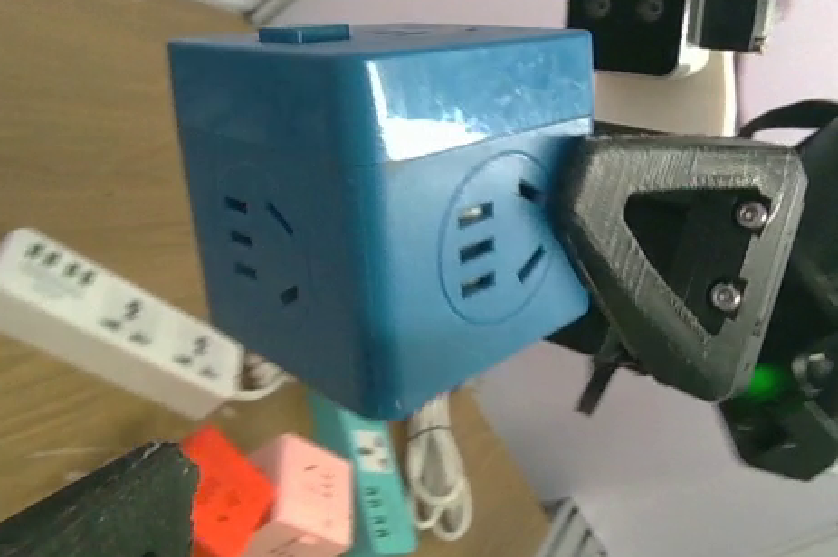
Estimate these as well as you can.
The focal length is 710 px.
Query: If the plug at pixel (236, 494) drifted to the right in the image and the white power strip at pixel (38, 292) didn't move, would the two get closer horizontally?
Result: No.
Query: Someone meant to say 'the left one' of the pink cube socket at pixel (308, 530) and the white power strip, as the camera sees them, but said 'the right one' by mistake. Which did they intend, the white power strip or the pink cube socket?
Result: The white power strip.
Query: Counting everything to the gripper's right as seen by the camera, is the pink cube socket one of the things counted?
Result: No.
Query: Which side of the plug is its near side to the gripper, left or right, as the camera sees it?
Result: Right.
